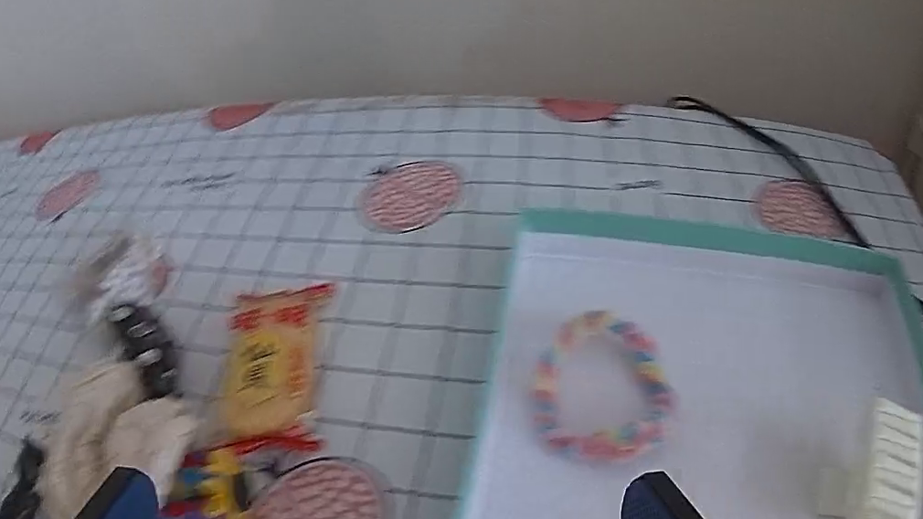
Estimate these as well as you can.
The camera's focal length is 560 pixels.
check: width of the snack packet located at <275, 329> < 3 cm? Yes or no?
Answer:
no
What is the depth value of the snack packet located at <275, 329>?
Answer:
~10.6 in
